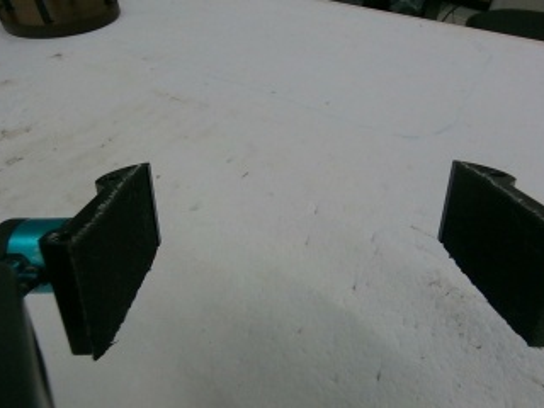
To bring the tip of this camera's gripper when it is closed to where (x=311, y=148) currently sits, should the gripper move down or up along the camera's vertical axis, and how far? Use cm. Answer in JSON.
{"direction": "up", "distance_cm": 3.7}

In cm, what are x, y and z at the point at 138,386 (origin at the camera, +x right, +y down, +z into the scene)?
(-4.3, 5.8, 11.7)

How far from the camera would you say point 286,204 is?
17.5 cm

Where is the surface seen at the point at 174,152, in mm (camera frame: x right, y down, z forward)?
(-54, -29, 205)

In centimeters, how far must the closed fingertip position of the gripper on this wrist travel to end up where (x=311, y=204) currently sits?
6.4

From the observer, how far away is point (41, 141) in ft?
0.695

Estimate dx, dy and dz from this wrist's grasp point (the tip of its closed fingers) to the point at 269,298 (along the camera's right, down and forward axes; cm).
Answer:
(-0.9, 2.9, 2.8)

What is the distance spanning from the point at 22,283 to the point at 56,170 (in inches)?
5.76

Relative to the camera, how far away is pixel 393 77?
0.880 feet

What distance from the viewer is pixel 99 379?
0.119m

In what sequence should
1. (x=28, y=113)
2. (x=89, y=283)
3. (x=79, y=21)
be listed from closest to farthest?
(x=89, y=283)
(x=28, y=113)
(x=79, y=21)

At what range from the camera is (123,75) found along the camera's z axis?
0.896 feet

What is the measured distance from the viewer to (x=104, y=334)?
0.237ft

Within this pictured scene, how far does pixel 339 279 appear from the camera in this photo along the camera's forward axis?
0.146 metres

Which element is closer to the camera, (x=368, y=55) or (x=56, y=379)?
(x=56, y=379)

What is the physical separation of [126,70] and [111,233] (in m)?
0.242

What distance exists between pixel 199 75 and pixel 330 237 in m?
0.175

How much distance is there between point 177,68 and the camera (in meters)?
0.281

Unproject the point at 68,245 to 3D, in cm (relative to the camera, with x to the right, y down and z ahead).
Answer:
(-3.5, 0.7, 6.2)

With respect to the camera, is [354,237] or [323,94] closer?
[354,237]

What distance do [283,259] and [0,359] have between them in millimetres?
114

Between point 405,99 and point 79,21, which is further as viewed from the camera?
point 79,21

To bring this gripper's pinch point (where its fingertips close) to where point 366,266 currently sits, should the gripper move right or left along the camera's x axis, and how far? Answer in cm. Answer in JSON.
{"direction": "right", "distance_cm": 3.0}

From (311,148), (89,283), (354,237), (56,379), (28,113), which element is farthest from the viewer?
(28,113)

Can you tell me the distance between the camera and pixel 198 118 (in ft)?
0.756

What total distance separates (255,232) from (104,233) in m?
0.095

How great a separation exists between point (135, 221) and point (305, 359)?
0.243 ft
